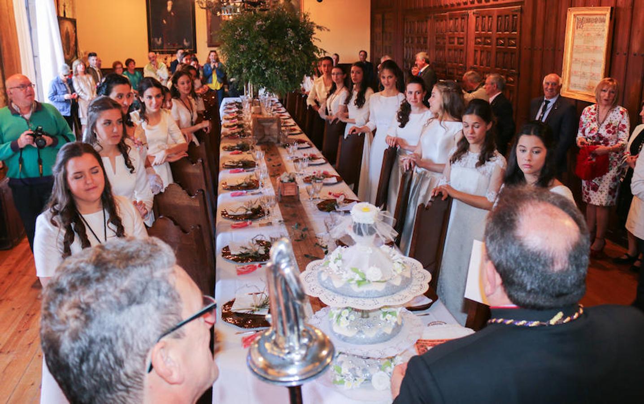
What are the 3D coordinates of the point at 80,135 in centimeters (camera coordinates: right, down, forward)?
(-488, -134, 1138)

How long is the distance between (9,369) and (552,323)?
3.61 m

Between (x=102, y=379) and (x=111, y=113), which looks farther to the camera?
(x=111, y=113)

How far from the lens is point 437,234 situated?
3.15 meters

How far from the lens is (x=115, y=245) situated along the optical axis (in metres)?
1.22

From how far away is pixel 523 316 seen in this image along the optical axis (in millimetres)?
1331

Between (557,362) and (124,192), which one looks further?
(124,192)

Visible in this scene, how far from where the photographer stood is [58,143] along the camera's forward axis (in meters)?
4.83

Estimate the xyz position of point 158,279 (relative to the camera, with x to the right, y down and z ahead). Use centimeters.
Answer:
(-34, 16, 116)

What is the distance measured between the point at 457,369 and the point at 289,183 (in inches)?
115

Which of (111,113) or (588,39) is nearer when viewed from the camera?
(111,113)

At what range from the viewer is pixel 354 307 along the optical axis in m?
1.87

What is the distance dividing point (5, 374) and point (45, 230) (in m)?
1.69

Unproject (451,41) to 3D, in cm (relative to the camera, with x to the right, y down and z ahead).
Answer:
(249, -309, 1084)

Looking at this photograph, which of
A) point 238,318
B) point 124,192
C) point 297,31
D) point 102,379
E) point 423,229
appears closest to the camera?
point 102,379

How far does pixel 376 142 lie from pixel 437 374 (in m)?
5.10

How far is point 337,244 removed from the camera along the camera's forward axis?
2.99 meters

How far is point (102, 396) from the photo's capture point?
1115 millimetres

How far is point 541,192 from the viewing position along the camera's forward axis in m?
1.41

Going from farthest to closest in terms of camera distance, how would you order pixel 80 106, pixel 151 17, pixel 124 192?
pixel 151 17
pixel 80 106
pixel 124 192

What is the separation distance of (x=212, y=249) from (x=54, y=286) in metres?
2.12

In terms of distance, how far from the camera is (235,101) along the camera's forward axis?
35.8 ft

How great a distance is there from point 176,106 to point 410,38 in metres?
8.26
